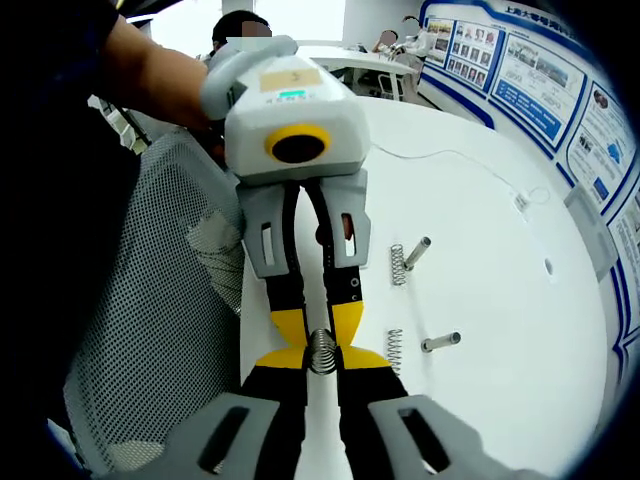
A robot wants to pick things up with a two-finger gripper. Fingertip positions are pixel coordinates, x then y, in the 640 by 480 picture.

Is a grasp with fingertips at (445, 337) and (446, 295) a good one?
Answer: No

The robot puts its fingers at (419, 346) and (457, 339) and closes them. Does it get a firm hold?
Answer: Yes

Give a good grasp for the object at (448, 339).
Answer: [[434, 363], [443, 322]]

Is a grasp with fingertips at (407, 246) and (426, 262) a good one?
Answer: Yes

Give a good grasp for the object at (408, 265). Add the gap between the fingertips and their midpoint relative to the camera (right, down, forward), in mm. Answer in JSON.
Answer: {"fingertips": [[398, 242], [431, 269]], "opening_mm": 50, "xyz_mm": [106, 10, 229]}

